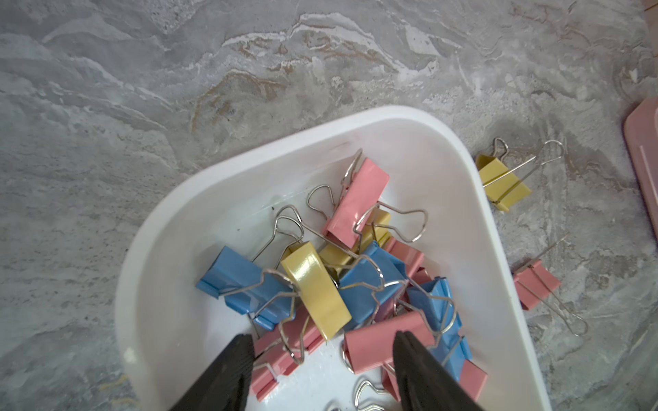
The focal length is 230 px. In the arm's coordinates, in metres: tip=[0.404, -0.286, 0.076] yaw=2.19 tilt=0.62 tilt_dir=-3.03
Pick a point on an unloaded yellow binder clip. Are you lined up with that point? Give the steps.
Unloaded yellow binder clip: at (506, 189)
Going straight down, the gripper lands at: (301, 310)
Error right in the image ~ 0.180 m
Error up in the image ~ 0.073 m
Image right, in the arm's axes = (cos(yaw), sin(yaw)) = (cos(2.19), sin(2.19)) = (-0.580, 0.814)
Image up, in the arm's axes = (-sin(yaw), cos(yaw)) = (-0.814, -0.580)
Move = error right * image right + error up * image up = 0.180 * (-0.580, 0.814) + 0.073 * (-0.814, -0.580) = (-0.164, 0.104) m
New position = tip + move = (0.404, -0.286) + (-0.164, 0.104) = (0.240, -0.182) m
Distance to move = sqrt((-0.164)**2 + 0.104**2) = 0.194 m
Lined up (within 0.02 m)? 0.194 >= 0.02, so no
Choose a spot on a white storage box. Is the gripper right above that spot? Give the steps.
White storage box: at (236, 216)
Going straight down, the gripper lands at: (301, 310)
Error right in the image ~ -0.036 m
Error up in the image ~ 0.050 m
Image right, in the arm's axes = (cos(yaw), sin(yaw)) = (cos(2.19), sin(2.19)) = (-0.580, 0.814)
Image up, in the arm's axes = (-sin(yaw), cos(yaw)) = (-0.814, -0.580)
Move = error right * image right + error up * image up = -0.036 * (-0.580, 0.814) + 0.050 * (-0.814, -0.580) = (-0.020, -0.058) m
New position = tip + move = (0.404, -0.286) + (-0.020, -0.058) = (0.384, -0.344) m
Distance to move = sqrt((-0.020)**2 + (-0.058)**2) = 0.061 m
Lined up (within 0.02 m)? 0.061 >= 0.02, so no
